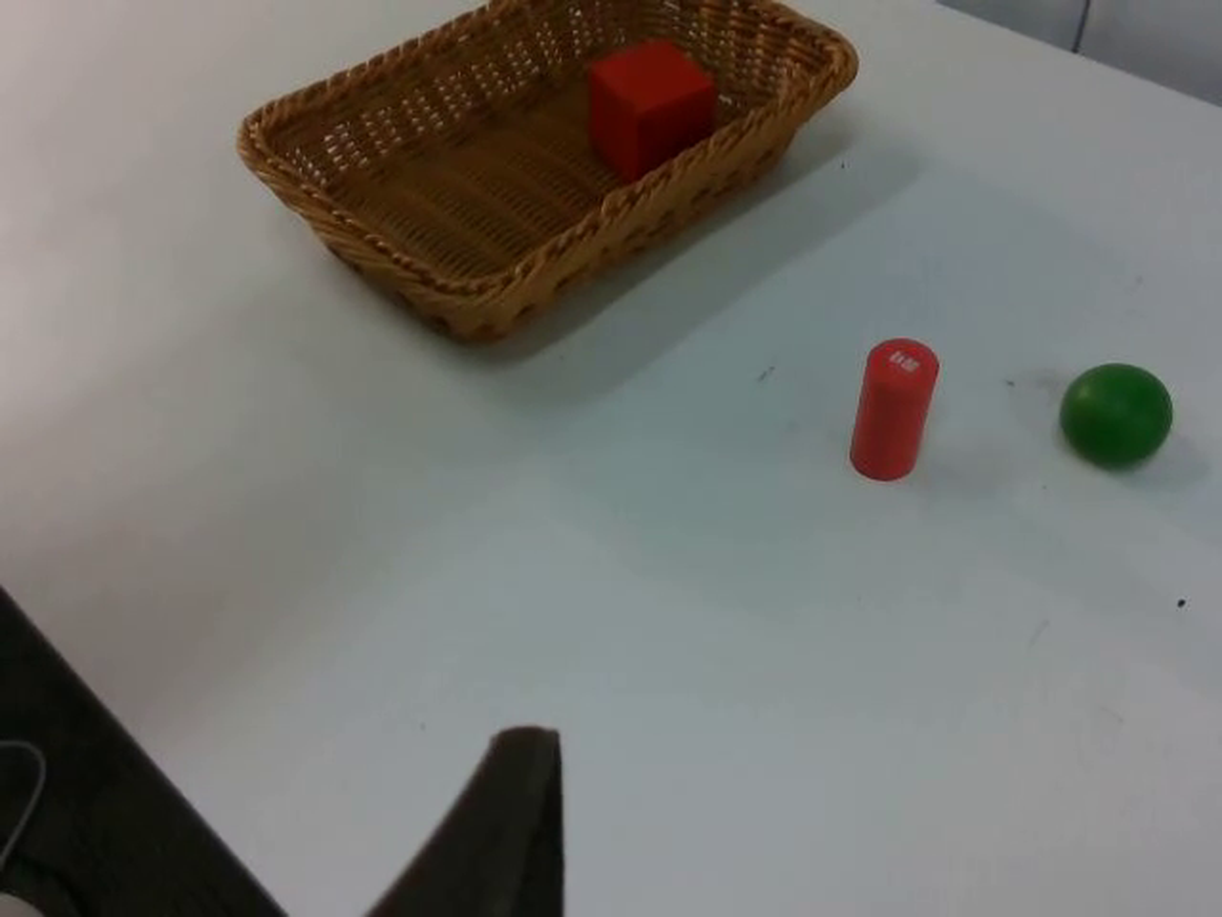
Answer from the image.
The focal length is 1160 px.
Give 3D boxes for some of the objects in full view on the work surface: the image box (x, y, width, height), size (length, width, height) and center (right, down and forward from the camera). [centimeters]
1. red cylinder: [850, 338, 89, 143], [2.8, 2.6, 5.9], [11.7, -1.7, 49.0] cm
2. green ball: [1060, 363, 112, 105], [4.0, 3.2, 3.9], [21.0, -1.2, 49.6] cm

